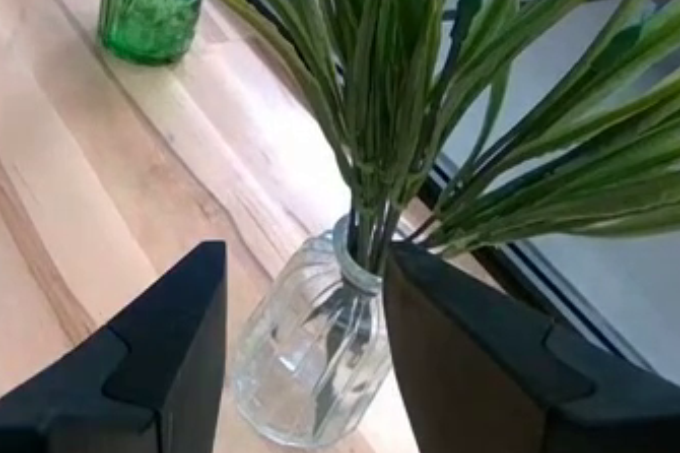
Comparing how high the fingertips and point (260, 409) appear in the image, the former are higher.
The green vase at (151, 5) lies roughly 0.344m from the fingertips.
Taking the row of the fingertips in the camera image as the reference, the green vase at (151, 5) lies above it.
